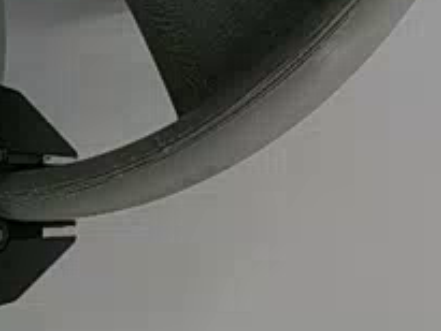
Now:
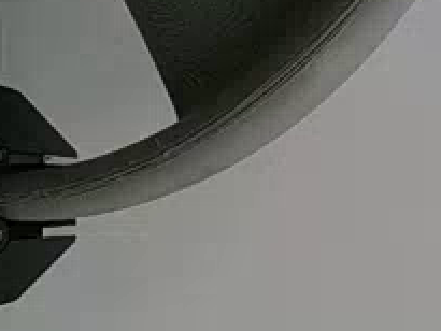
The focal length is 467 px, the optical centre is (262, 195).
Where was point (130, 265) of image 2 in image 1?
[185, 247]
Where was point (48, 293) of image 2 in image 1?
[117, 274]
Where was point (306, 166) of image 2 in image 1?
[338, 149]
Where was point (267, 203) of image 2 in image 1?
[304, 184]
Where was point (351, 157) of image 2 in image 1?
[379, 138]
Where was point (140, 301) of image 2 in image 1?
[196, 278]
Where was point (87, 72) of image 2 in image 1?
[140, 82]
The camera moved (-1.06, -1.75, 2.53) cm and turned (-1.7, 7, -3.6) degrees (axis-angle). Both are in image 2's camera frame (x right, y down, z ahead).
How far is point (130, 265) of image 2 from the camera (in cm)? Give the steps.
Same point in image 1: (185, 247)
Lens distortion: small
With the camera's turn undone = (185, 247) rotated by (1.7, -7, 3.6) degrees = (122, 227)
Shift in y = 227 − 265 = -38 px
Pixels from centre = 227 − 195 = 32 px
Depth = (focal length × move down − pixels from centre × move ahead) / shift = (467 × (-1.75) − 32 × 2.53) / (-38) = (-817.25 − 80.96) / (-38) = -898.21 / (-38) = 23.6 cm
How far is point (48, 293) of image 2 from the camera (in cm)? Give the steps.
Same point in image 1: (117, 274)
Lens distortion: small
With the camera's turn undone = (117, 274) rotated by (1.7, -7, 3.6) degrees = (48, 252)
Shift in y = 252 − 293 = -41 px
Pixels from centre = 252 − 195 = 57 px
Depth = (focal length × move down − pixels from centre × move ahead) / shift = (467 × (-1.75) − 57 × 2.53) / (-41) = (-817.25 − 144.21) / (-41) = -961.46 / (-41) = 23.5 cm
